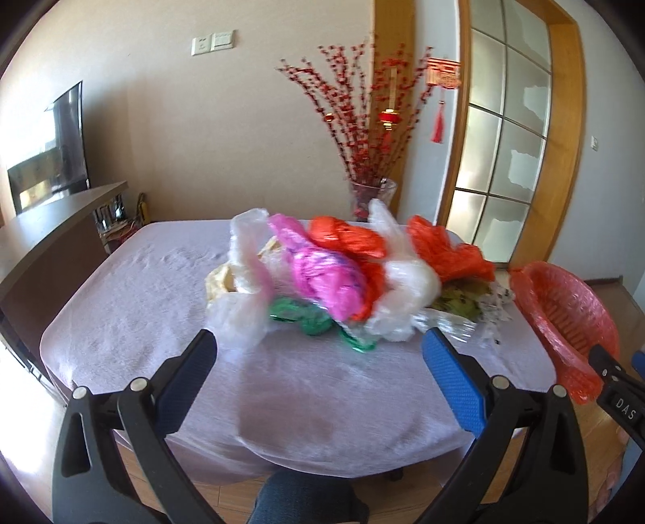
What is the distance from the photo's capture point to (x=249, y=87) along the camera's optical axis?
718 millimetres

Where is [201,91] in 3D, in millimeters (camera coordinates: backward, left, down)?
(-705, 461, -666)

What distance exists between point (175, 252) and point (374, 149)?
0.47 meters

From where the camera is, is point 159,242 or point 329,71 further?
point 329,71

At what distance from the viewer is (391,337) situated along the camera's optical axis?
221mm

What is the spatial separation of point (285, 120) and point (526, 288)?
0.89 m

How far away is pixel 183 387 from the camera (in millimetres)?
73

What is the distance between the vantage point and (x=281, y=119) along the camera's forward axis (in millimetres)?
798

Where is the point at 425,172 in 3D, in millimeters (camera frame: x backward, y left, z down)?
(-916, -436, -378)

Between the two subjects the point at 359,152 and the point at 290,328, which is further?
the point at 359,152

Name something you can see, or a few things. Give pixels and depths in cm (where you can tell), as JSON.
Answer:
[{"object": "pink bag", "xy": [326, 282]}, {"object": "table", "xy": [154, 322], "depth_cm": 23.8}, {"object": "basket", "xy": [564, 319]}, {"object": "glass vase", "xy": [371, 197]}, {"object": "green wad", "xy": [302, 317], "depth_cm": 22.7}, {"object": "dark cabinet", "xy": [48, 250]}]

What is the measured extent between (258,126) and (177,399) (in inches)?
37.35

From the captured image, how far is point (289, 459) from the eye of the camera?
0.478ft

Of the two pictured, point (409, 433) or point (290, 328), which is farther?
point (290, 328)

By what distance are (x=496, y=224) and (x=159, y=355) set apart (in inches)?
72.02

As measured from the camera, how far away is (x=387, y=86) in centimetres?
71.2

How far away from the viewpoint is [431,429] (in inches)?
6.26

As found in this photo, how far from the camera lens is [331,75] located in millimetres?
704
